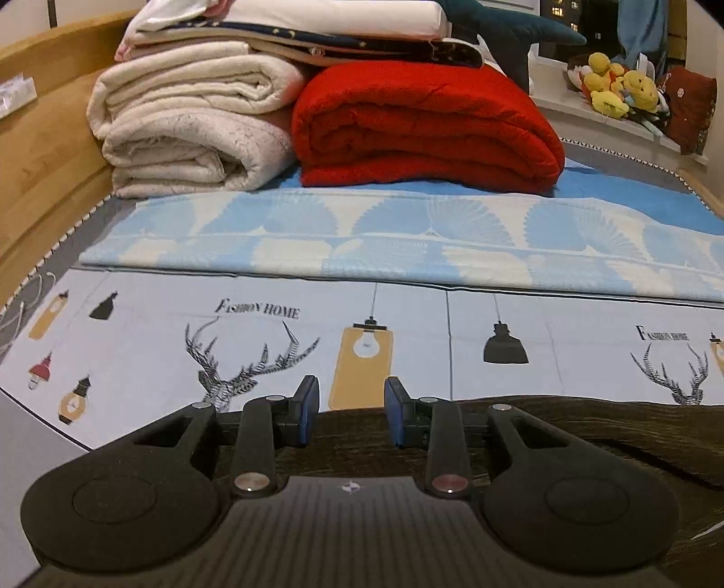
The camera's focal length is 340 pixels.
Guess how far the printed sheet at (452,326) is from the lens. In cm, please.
41.1cm from the camera.
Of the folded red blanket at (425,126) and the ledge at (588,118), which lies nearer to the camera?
That's the folded red blanket.
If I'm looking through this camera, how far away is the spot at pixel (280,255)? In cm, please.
I'd say 52.2cm.
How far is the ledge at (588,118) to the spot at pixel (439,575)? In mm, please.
Somewhere around 1349mm.
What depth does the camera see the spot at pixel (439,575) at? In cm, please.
I'd say 3.7cm.
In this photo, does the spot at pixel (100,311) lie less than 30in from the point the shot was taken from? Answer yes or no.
yes
